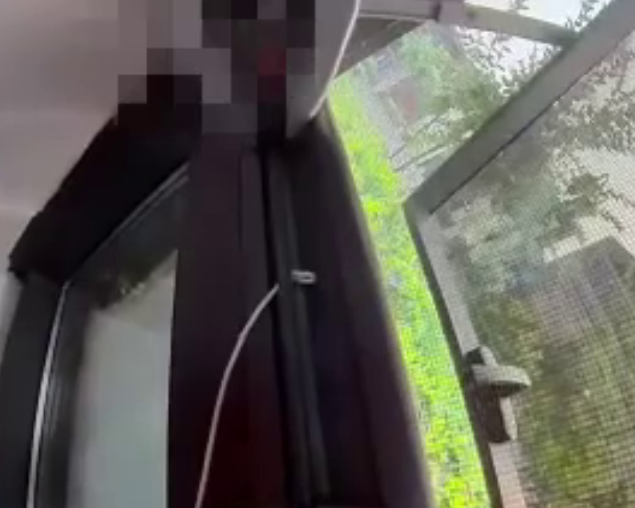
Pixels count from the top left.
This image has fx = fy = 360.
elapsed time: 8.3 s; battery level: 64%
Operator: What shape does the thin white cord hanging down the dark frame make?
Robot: A gentle curve
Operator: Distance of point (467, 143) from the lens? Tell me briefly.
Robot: It's 53.6 cm away.
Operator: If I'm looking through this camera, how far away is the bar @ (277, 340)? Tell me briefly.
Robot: Around 12.8 cm.
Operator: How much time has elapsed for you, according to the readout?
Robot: The elapsed time is 8.3 seconds.
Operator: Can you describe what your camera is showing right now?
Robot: A dark frame with a thin white cord stands beside an open window or door with a screen panel, with green plants outside and a pixelated patch at the top.
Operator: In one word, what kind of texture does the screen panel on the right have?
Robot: Mesh
